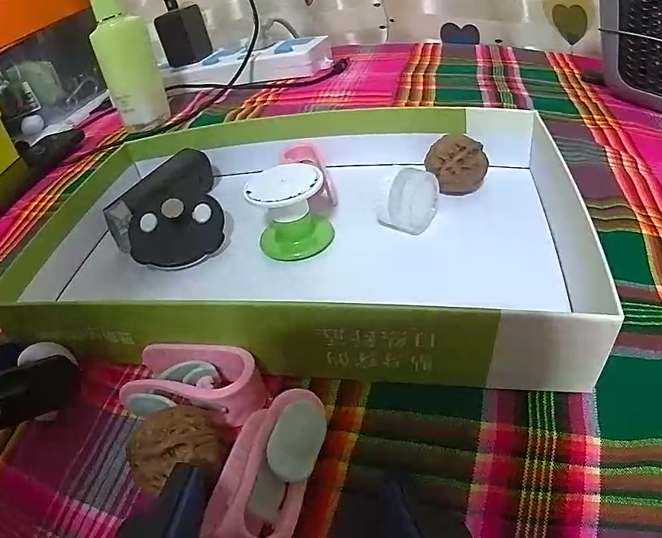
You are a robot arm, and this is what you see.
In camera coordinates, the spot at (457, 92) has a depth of 34.6 centimetres.
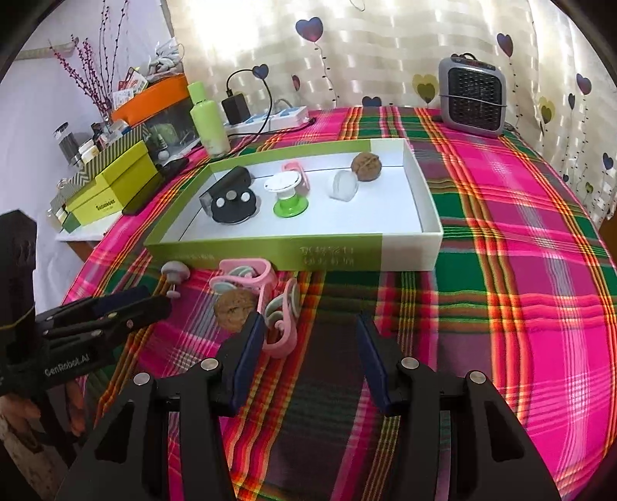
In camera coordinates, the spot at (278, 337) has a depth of 12.9 centimetres.
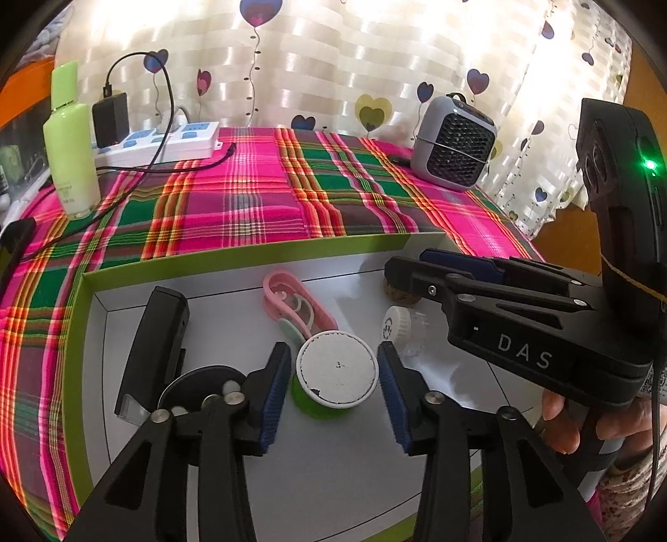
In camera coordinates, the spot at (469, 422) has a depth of 6.5 centimetres.
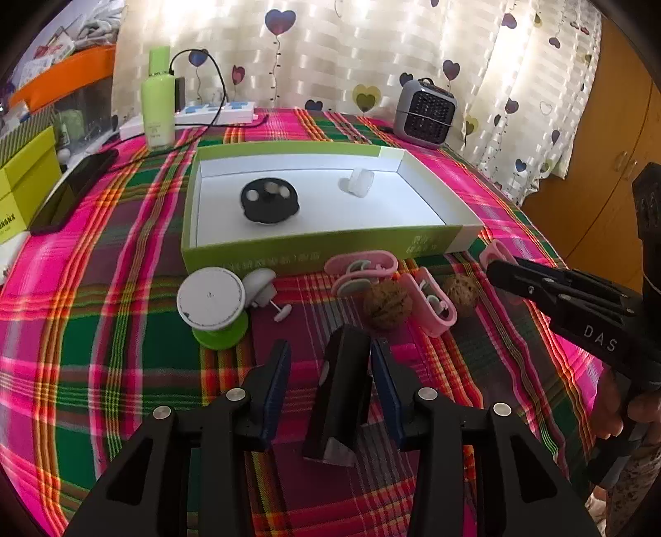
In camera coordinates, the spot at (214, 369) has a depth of 11.7 centimetres.
